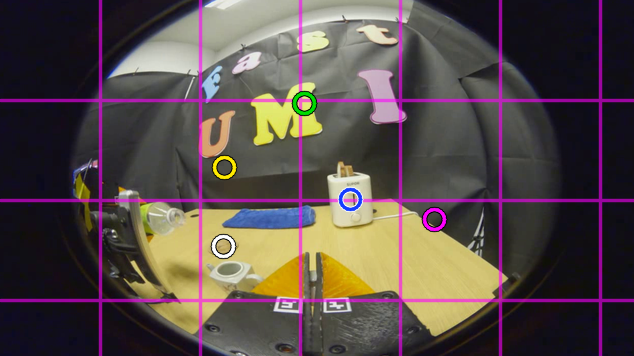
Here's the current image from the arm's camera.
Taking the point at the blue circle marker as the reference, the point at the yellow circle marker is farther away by 0.354 m.
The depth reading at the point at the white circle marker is 0.351 m.
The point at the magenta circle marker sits 0.553 m from the camera.
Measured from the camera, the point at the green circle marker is 0.701 m away.
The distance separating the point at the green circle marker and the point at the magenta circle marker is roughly 0.847 m.
